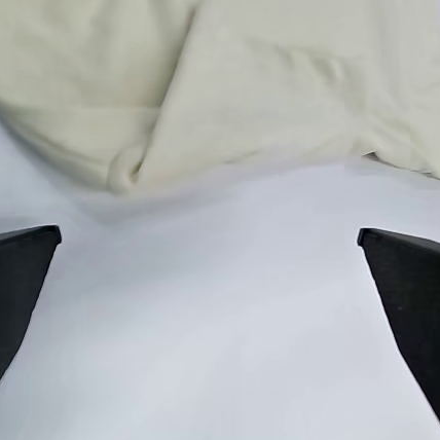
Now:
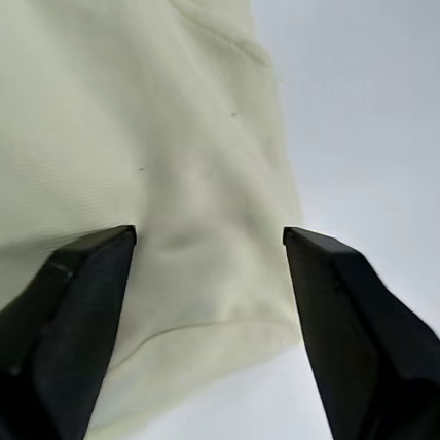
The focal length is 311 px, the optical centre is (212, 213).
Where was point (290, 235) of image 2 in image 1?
on the gripper
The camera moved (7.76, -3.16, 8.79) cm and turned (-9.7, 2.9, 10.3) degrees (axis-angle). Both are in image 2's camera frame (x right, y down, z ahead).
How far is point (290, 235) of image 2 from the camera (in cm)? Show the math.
Same point in image 1: it moves with the camera, so can't triangulate
Estimated depth ≈ 9.4 cm
